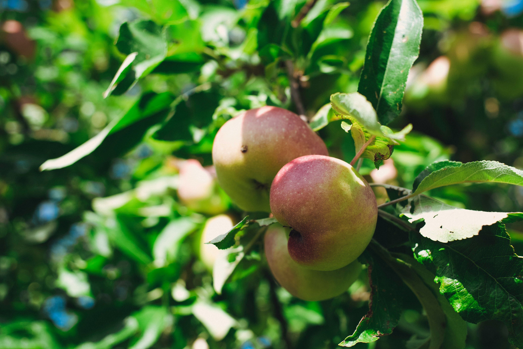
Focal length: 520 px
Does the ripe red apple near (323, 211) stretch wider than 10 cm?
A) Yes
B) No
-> B)
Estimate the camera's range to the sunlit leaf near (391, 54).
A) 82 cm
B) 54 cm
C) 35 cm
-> C)
